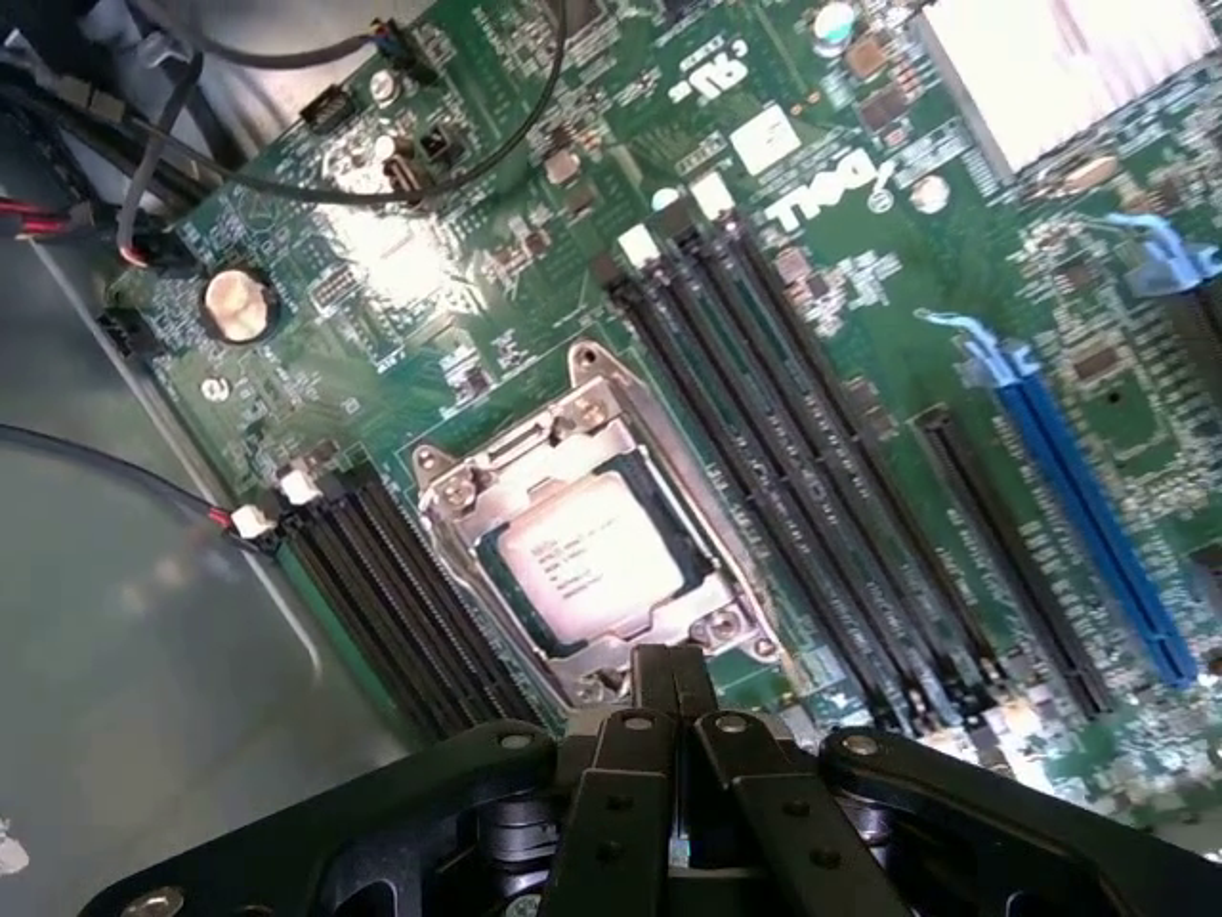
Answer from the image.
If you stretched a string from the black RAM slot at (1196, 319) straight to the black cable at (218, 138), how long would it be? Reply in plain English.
I get 26.8 cm.

